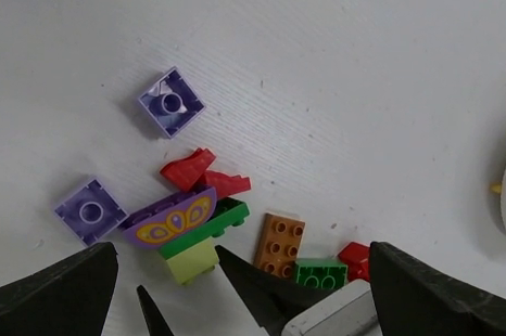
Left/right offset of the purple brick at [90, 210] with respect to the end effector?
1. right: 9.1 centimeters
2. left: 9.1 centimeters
2

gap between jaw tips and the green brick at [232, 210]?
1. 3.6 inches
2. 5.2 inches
2

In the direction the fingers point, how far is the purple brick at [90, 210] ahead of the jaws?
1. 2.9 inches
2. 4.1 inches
1

